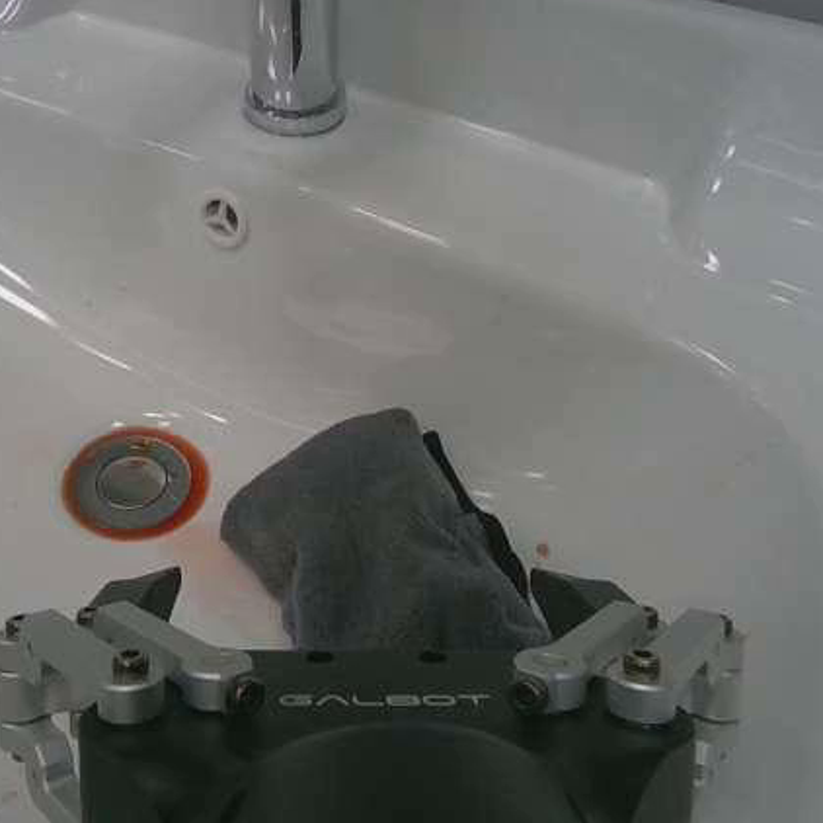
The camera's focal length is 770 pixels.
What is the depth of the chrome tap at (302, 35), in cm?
35.8
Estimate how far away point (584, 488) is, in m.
0.301
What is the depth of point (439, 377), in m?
0.332
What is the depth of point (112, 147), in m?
0.372
